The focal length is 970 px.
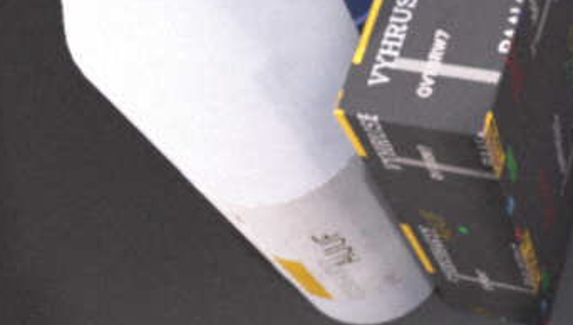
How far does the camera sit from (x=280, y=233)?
0.40 metres

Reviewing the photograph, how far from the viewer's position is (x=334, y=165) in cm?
36.9

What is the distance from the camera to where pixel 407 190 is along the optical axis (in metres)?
0.36

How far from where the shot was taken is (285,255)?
1.407 ft
